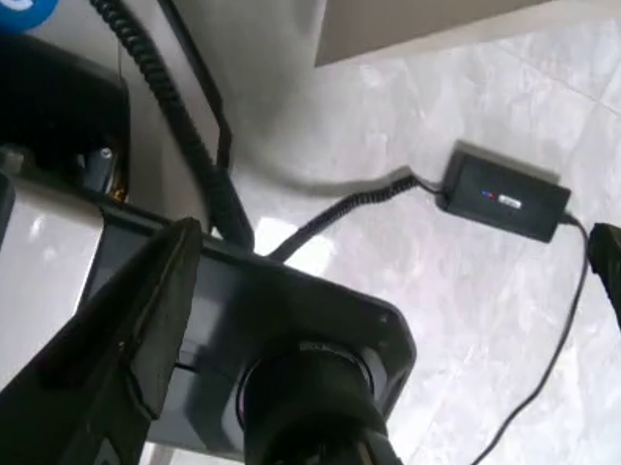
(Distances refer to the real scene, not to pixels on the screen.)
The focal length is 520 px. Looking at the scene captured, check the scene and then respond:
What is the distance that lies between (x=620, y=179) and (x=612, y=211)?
5.8 cm

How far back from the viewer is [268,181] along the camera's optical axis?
0.802m

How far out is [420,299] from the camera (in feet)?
2.883

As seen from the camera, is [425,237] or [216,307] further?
[425,237]

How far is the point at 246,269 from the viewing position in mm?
332

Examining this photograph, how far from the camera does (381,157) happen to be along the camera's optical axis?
0.803m

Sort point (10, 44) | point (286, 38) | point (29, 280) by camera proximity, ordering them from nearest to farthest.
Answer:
1. point (29, 280)
2. point (10, 44)
3. point (286, 38)

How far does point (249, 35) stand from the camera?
73.0cm

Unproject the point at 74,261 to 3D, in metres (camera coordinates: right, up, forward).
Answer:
(-0.135, -0.017, 0.308)

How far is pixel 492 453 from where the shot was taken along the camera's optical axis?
1.010 meters

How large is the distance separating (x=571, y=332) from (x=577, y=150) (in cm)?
35.3

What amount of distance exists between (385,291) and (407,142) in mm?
255

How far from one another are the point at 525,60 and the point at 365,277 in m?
0.429

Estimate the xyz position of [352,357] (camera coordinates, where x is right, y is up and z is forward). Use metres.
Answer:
(0.030, -0.087, 0.353)

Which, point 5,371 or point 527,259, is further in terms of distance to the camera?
point 527,259

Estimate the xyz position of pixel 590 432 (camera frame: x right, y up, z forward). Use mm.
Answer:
(597, -429, 1020)

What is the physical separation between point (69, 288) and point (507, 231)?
0.726 m

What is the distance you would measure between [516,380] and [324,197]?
536mm

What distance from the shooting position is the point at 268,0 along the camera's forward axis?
71.8 centimetres

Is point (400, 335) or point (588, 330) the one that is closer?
point (400, 335)

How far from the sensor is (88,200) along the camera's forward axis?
0.313 metres

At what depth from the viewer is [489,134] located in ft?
2.618

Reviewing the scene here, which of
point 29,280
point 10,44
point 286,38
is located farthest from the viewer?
point 286,38
